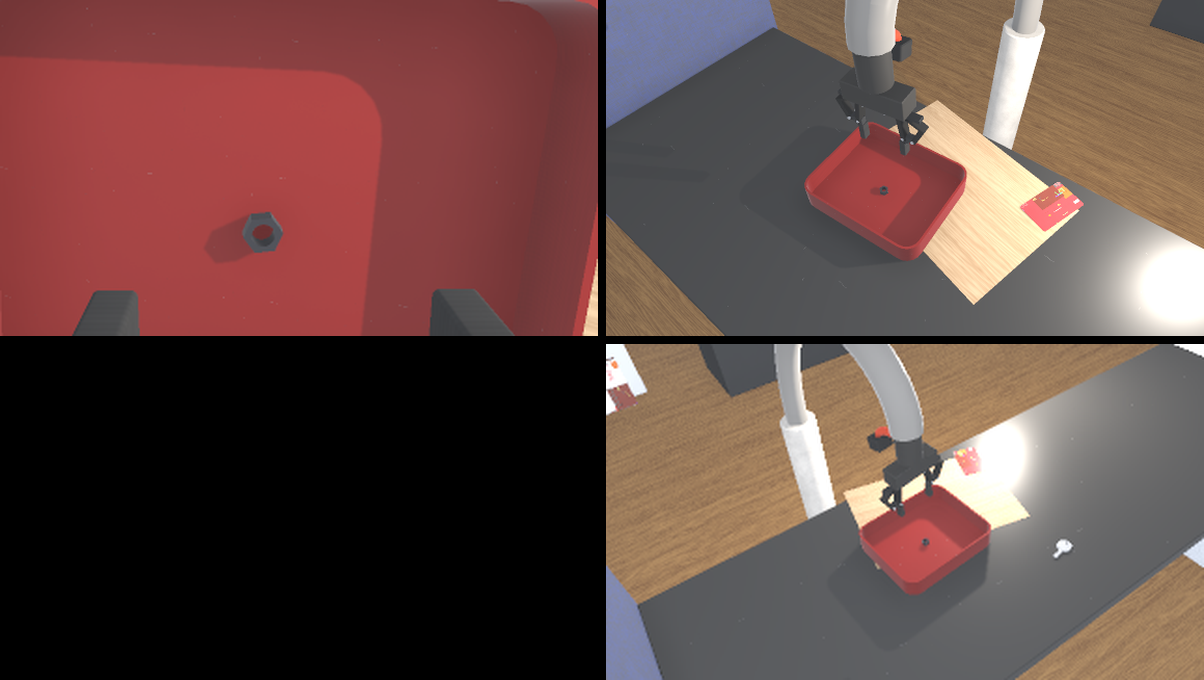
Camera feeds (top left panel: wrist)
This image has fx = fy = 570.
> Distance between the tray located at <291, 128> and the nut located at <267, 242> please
4.3 cm
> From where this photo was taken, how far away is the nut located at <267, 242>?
21.2 cm
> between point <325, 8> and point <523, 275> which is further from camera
Point <523, 275>
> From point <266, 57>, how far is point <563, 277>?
12.8 cm
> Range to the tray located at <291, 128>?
20.6 cm
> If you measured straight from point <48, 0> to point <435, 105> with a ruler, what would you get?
14.1 cm
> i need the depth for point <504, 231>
23.0 cm
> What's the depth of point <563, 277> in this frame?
21.1 cm
